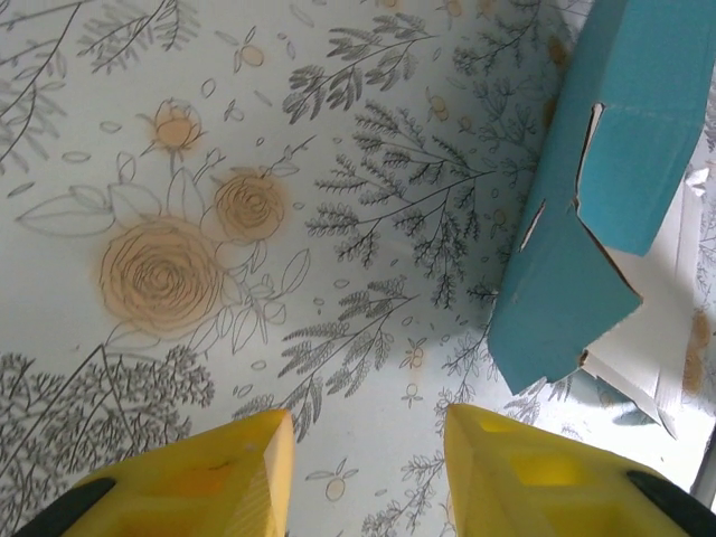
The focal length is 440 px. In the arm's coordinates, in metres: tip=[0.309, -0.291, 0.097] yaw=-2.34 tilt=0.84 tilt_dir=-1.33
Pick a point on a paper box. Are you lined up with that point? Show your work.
Paper box: at (628, 123)
Going straight down, the gripper lands at: (261, 405)
Error right in the picture: about 0.065 m
Error up in the picture: about 0.075 m
Picture right, in the arm's axes = (cos(yaw), sin(yaw)) = (cos(-2.34), sin(-2.34)) = (-0.696, -0.718)
Picture up, in the arm's axes = (-sin(yaw), cos(yaw)) = (0.718, -0.696)
Move = error right * picture right + error up * picture up = 0.065 * (-0.696, -0.718) + 0.075 * (0.718, -0.696) = (0.009, -0.099) m
Goal = tip + move = (0.309, -0.291) + (0.009, -0.099) = (0.318, -0.390) m
Length of the move = sqrt(0.009^2 + (-0.099)^2) = 0.099 m
Lined up (within 0.02 m)? 0.099 >= 0.02, so no
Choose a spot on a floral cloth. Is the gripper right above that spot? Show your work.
Floral cloth: at (262, 198)
Going straight down, the gripper lands at: (261, 405)
Error right in the picture: about -0.003 m
Error up in the picture: about 0.079 m
Picture right, in the arm's axes = (cos(yaw), sin(yaw)) = (cos(-2.34), sin(-2.34)) = (-0.696, -0.718)
Picture up, in the arm's axes = (-sin(yaw), cos(yaw)) = (0.718, -0.696)
Move = error right * picture right + error up * picture up = -0.003 * (-0.696, -0.718) + 0.079 * (0.718, -0.696) = (0.059, -0.053) m
Goal = tip + move = (0.309, -0.291) + (0.059, -0.053) = (0.368, -0.344) m
Length of the move = sqrt(0.059^2 + (-0.053)^2) = 0.079 m
Lined up (within 0.02 m)? 0.079 >= 0.02, so no
